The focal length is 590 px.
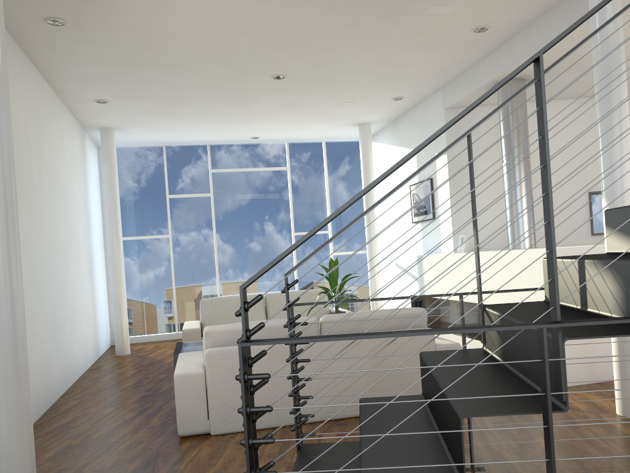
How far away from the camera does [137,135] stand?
681 cm

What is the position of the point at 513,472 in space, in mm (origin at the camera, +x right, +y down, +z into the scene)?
(773, 921, 2276)

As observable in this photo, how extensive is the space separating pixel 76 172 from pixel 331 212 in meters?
3.31

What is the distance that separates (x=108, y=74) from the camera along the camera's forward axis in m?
4.64

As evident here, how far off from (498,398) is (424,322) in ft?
6.25

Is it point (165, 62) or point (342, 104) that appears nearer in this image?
point (165, 62)

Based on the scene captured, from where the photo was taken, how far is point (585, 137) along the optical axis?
18.1 ft

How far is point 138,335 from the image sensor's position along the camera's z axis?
288 inches

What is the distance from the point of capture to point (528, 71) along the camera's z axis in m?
4.57

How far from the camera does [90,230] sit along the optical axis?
631cm

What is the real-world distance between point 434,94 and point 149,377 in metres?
3.70

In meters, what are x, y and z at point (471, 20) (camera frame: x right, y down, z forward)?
(1.05, -1.45, 4.02)

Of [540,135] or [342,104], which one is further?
[342,104]

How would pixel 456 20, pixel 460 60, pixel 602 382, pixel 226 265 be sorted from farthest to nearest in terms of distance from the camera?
pixel 226 265, pixel 460 60, pixel 456 20, pixel 602 382

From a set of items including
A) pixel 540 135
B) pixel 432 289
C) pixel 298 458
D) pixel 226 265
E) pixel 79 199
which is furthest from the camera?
pixel 226 265

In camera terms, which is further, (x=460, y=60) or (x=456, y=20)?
(x=460, y=60)

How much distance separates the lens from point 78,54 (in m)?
4.18

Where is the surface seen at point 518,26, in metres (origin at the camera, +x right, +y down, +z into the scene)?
(1.42, -1.47, 4.19)

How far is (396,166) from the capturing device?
1.40 metres

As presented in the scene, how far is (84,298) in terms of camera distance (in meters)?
5.62

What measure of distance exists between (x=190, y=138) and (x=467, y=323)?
407 centimetres

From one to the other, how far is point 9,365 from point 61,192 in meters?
2.97

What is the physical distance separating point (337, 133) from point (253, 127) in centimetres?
117
